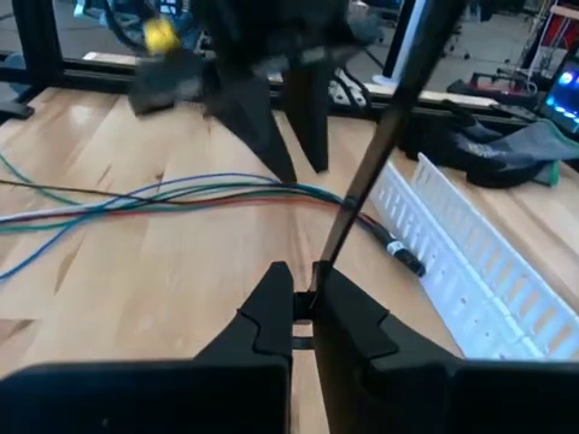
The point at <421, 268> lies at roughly 31.3 cm from the camera.
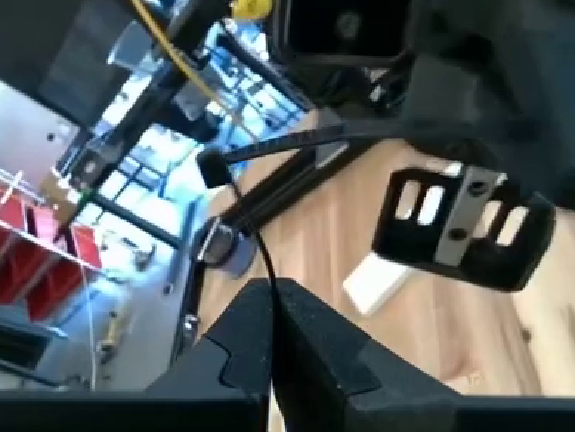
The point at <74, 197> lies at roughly 253.2 cm from the camera.
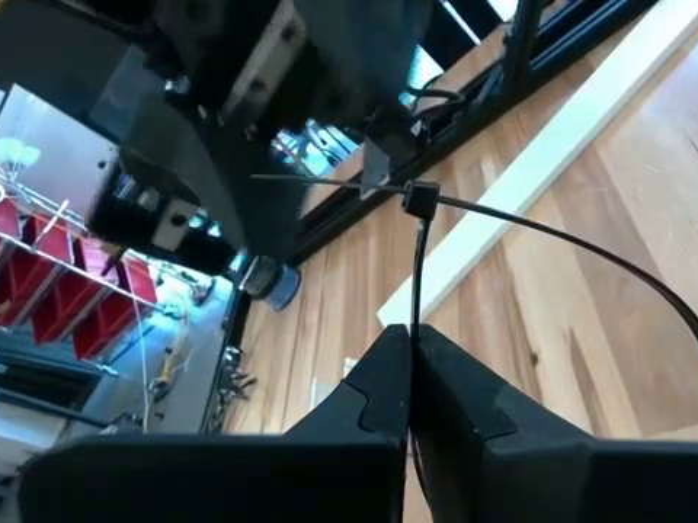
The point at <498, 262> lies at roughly 41.0 cm from the camera.
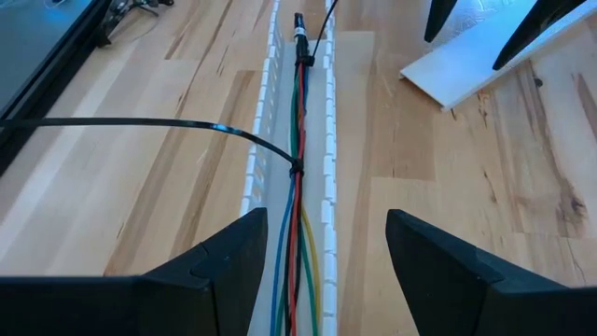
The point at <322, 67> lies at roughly 28.4 cm from the camera.
